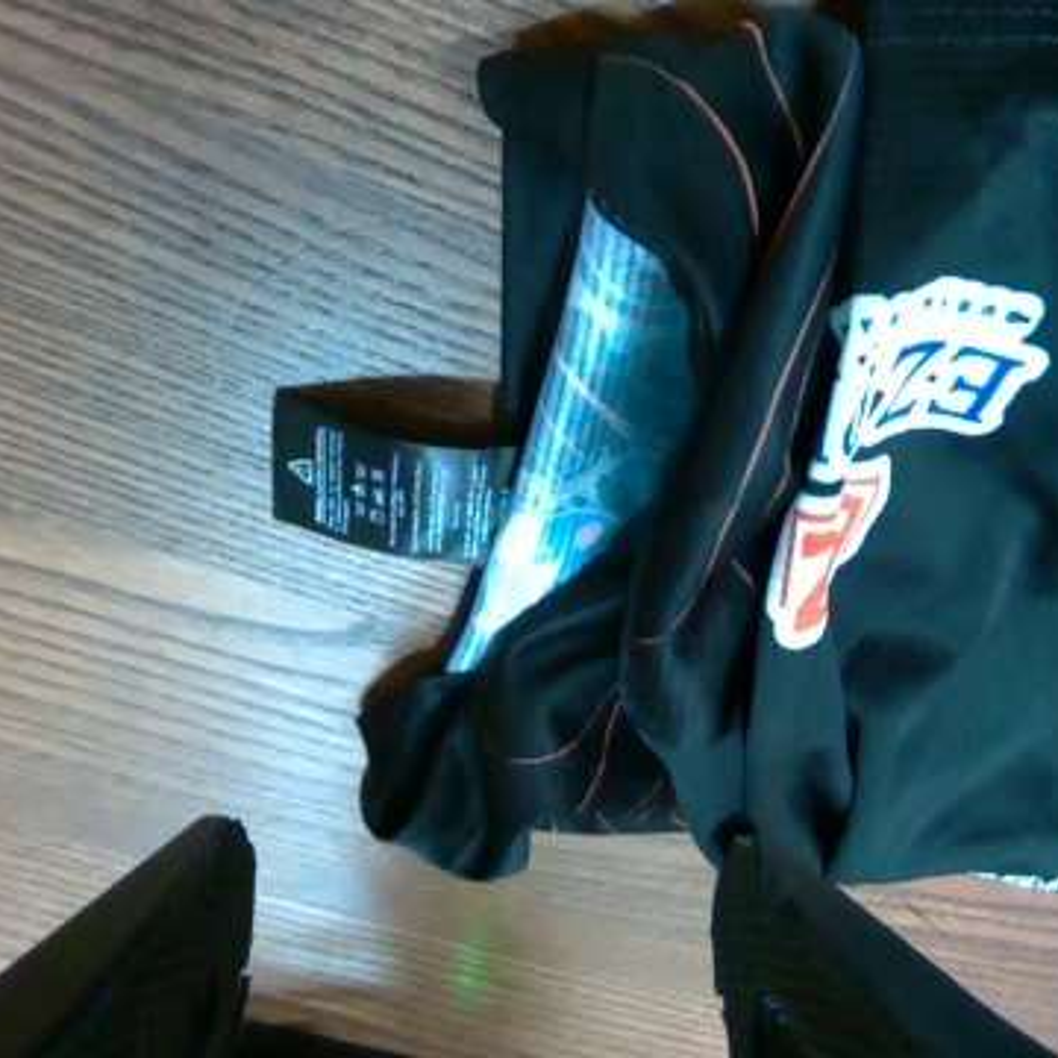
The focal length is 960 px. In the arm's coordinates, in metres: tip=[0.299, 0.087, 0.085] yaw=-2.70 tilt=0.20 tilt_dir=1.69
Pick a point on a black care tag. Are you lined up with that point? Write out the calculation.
Black care tag: at (407, 498)
Spot straight below the gripper: (521, 421)
Gap right in the image ≈ -0.022 m
Gap up in the image ≈ -0.017 m
Image right, in the arm's axes = (cos(yaw), sin(yaw)) = (cos(-2.70), sin(-2.70)) = (-0.904, -0.427)
Image up, in the arm's axes = (-sin(yaw), cos(yaw)) = (0.427, -0.904)
Move = gap right * image right + gap up * image up = -0.022 * (-0.904, -0.427) + (-0.017) * (0.427, -0.904) = (0.013, 0.025) m
Goal = tip + move = (0.299, 0.087) + (0.013, 0.025) = (0.312, 0.112) m
Distance to move = sqrt(0.013^2 + 0.025^2) = 0.028 m
Lined up (within 0.02 m)? 0.028 >= 0.02, so no
